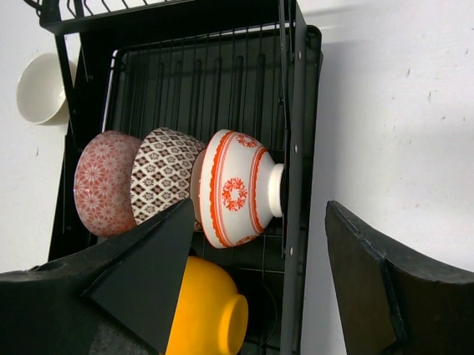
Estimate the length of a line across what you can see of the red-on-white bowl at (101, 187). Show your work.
Actual span ≈ 10.8 cm
Opposite edges: (102, 236), (109, 131)
Span in the image = √((109 - 102)² + (236 - 131)²) = 105 px
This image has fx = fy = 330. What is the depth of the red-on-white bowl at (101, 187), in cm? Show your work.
Distance from the camera = focal length · actual span / span in the image = 330 · 10.8 / 105 = 33.9 cm
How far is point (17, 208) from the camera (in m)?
0.56
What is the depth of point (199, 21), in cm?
36.7
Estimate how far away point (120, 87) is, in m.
0.47
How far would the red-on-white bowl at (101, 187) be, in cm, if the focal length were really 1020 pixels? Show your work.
Distance from the camera = focal length · actual span / span in the image = 1020 · 10.8 / 105 = 104.9 cm
